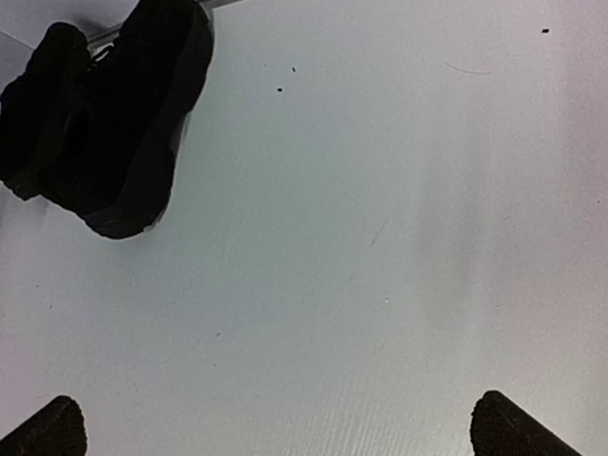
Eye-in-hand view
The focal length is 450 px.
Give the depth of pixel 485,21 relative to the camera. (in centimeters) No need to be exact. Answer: 29 cm, roughly.
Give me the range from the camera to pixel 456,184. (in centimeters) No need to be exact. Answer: It's roughly 28 cm from the lens.
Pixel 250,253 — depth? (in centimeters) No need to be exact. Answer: Around 35 cm.
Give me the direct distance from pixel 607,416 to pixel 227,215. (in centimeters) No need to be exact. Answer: Straight line: 31 cm.
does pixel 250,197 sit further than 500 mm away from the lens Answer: No
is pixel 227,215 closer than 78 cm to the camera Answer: Yes
